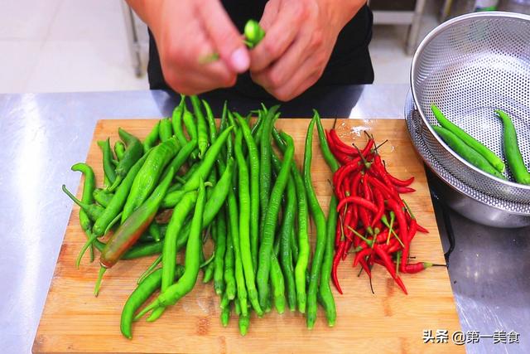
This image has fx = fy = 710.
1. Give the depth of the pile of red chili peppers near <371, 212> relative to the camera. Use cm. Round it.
88 cm
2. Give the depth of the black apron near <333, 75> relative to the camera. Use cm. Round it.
109 cm
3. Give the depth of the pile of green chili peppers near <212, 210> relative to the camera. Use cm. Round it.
86 cm
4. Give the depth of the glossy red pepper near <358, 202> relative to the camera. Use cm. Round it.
88 cm
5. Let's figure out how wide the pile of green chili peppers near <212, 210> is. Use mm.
334 mm
